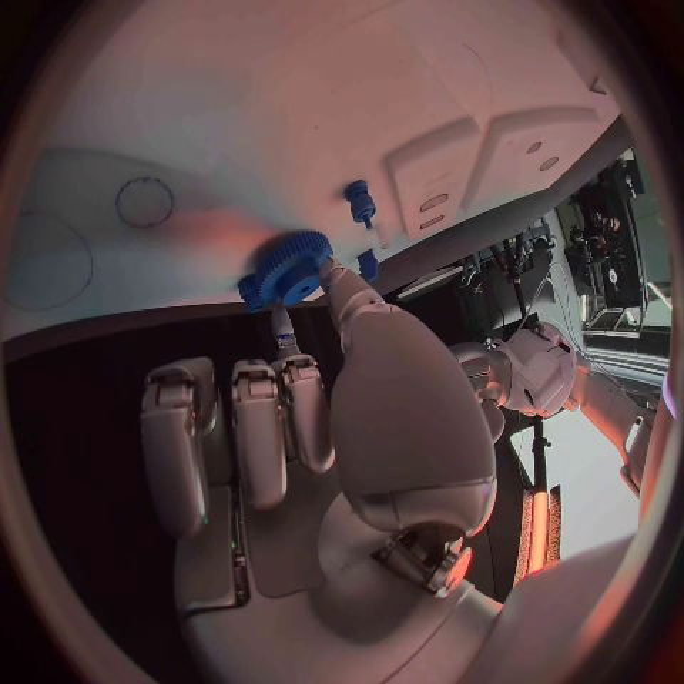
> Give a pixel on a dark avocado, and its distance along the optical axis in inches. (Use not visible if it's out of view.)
not visible
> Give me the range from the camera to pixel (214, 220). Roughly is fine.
3 inches
